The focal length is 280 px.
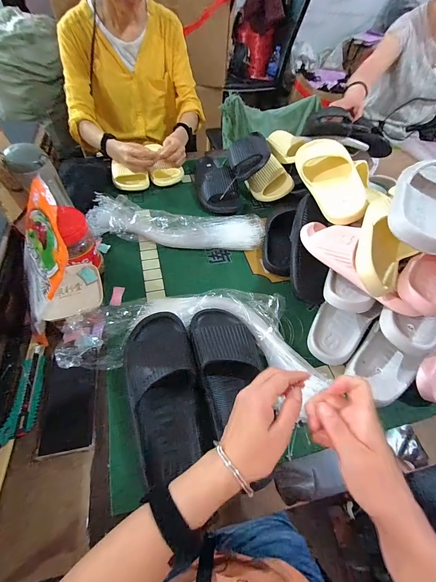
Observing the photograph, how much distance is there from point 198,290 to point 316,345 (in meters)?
0.26

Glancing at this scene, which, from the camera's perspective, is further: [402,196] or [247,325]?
[247,325]

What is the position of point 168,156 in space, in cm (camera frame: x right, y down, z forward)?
(-13.9, -37.5, 77.4)

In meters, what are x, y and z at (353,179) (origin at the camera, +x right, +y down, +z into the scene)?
(0.285, -0.235, 0.582)

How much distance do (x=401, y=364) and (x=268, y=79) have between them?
2.33 meters

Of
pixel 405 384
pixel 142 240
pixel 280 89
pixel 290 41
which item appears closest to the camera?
pixel 405 384

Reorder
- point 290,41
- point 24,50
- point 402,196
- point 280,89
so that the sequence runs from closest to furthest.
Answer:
point 402,196 < point 24,50 < point 290,41 < point 280,89

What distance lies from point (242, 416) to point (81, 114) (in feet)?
3.16

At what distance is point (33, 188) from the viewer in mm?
443

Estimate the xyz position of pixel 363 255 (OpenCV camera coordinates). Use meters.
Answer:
(0.217, -0.052, 0.414)

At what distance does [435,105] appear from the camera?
3.711ft

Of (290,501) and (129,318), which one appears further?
(129,318)

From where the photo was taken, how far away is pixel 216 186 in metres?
0.76

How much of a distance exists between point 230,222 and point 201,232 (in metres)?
0.08

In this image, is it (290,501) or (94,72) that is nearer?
(290,501)

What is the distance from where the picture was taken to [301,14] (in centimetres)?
181.9

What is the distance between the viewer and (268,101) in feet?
7.19

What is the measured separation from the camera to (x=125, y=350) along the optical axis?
465 millimetres

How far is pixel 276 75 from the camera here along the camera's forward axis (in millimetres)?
2062

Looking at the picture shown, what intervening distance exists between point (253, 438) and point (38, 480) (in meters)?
0.33

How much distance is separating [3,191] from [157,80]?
2.259 feet

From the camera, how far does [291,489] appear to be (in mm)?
397

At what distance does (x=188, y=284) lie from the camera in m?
0.60
